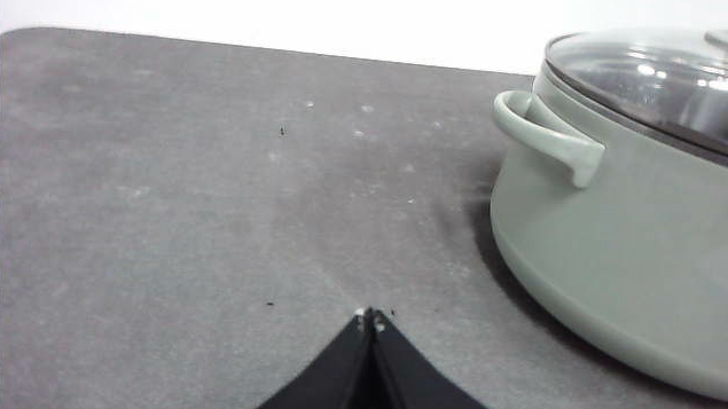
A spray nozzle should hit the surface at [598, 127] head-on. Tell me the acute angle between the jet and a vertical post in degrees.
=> Approximately 78 degrees.
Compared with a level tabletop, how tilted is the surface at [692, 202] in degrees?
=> Approximately 84 degrees.
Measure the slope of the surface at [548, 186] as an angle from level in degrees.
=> Approximately 82 degrees.
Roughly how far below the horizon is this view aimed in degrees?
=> Approximately 31 degrees.
